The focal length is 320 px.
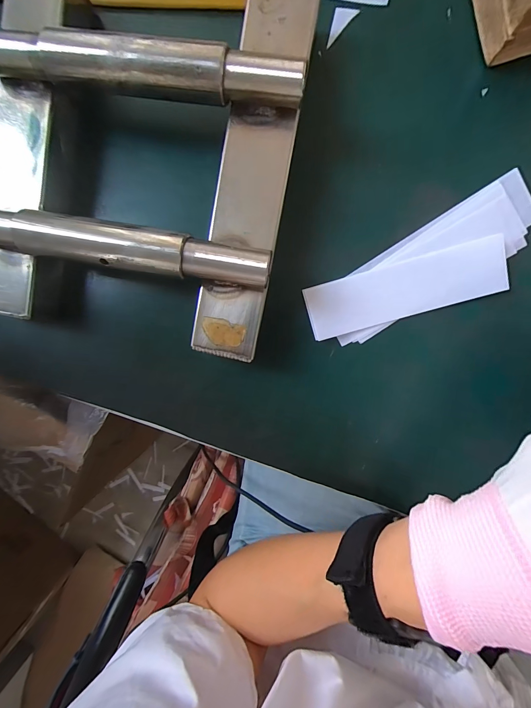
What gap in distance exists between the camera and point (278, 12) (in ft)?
0.545

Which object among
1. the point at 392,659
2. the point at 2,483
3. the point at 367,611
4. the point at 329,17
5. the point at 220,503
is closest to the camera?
the point at 367,611

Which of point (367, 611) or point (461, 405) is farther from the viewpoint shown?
point (461, 405)

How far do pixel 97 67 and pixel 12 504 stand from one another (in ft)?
3.427

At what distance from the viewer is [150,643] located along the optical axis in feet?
0.673

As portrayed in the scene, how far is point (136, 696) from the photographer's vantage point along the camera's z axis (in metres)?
0.173

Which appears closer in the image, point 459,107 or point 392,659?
point 459,107

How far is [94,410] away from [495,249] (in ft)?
1.779

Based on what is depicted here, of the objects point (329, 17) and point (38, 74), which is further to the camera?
point (329, 17)

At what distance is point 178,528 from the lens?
17.82 inches

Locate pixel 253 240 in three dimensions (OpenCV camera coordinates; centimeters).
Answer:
(-0.7, -6.3, 17.6)

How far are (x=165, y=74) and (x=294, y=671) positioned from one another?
35.6cm

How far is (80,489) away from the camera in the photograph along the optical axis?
22.09 inches

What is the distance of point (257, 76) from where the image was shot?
0.154 m

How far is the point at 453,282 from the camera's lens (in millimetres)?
195

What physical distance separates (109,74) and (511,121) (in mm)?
221

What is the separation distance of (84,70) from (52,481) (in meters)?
1.112

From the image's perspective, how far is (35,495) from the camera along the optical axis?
0.943 meters

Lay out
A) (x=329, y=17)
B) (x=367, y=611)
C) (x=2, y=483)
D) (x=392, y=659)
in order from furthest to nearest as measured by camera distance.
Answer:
(x=2, y=483)
(x=392, y=659)
(x=329, y=17)
(x=367, y=611)

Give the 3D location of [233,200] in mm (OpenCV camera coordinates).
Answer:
(-18, -85, 176)

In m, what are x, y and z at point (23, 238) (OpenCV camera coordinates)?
(-0.133, -0.063, 0.167)

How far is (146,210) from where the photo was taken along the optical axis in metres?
0.232

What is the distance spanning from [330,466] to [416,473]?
52 mm
